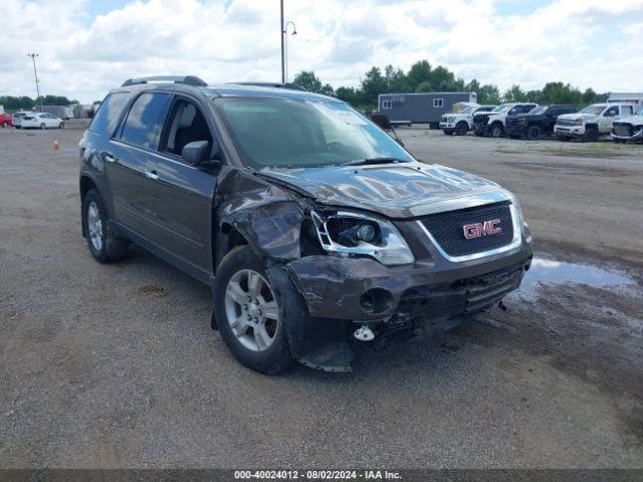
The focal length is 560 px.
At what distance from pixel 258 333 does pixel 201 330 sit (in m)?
0.89

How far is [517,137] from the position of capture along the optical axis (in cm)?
3167

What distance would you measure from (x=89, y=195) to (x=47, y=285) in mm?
1292

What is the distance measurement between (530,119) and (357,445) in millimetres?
30203

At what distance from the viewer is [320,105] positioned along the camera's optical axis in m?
5.07

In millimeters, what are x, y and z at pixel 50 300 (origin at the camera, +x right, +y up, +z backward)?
(-2411, -532, -5027)

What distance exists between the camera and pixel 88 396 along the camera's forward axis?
3.41 m

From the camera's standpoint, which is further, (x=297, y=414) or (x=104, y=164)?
(x=104, y=164)

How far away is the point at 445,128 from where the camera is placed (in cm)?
3809

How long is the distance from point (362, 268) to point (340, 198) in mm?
473

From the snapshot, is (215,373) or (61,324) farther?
(61,324)

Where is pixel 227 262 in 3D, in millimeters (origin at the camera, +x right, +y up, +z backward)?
(-621, -143, -3730)

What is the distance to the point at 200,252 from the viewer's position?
425 cm

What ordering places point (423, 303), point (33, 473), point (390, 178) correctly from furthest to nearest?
1. point (390, 178)
2. point (423, 303)
3. point (33, 473)

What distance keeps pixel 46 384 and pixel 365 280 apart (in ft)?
7.01

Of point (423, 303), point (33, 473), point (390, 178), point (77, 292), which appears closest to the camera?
point (33, 473)

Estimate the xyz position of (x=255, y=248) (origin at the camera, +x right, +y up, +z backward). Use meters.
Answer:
(-0.40, -0.05, -3.46)

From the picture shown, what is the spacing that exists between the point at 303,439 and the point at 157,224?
255 centimetres

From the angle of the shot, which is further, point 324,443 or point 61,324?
point 61,324

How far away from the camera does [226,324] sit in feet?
12.7

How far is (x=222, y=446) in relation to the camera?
293 centimetres

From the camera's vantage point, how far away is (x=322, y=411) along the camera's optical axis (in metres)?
3.27

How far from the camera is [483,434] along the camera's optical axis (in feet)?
9.98
